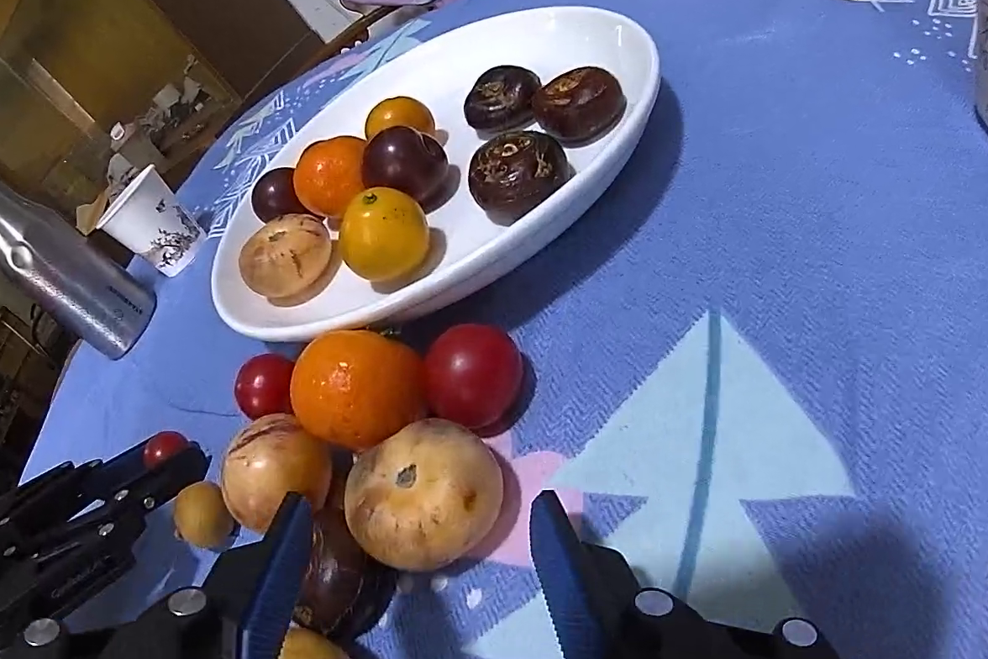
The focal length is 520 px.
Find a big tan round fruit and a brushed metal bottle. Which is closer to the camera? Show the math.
Big tan round fruit: pixel (422, 495), depth ≈ 13.2 cm
Brushed metal bottle: pixel (39, 252), depth ≈ 31.3 cm
Comparison: 13.2 < 31.3
Answer: big tan round fruit
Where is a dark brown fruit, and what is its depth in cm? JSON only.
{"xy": [580, 104], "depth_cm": 18.7}
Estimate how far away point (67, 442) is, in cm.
36.4
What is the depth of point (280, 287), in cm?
23.3
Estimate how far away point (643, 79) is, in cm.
16.8
